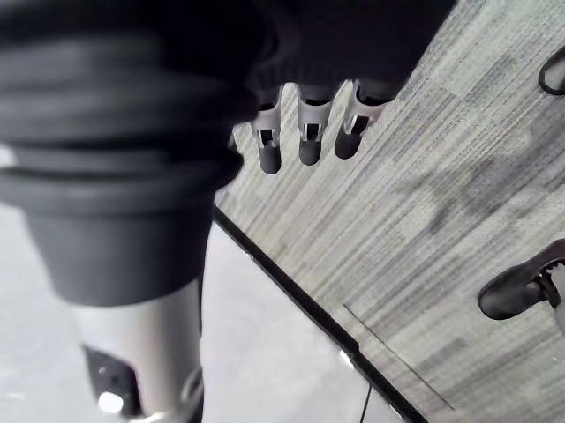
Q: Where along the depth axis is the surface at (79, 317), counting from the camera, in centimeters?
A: Looking through the camera, the surface at (79, 317) is about 6 centimeters away.
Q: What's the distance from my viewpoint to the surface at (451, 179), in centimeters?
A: The z-distance from the camera to the surface at (451, 179) is 52 centimeters.
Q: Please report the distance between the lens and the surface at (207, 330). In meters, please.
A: The surface at (207, 330) lies at roughly 0.51 meters from the camera.
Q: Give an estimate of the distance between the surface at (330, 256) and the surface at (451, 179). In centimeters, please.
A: The 3D distance between the surface at (330, 256) and the surface at (451, 179) comes to 31 centimeters.
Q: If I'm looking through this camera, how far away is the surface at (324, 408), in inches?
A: From where the picture was taken, the surface at (324, 408) is about 21 inches away.
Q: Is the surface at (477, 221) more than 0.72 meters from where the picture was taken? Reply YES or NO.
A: NO.
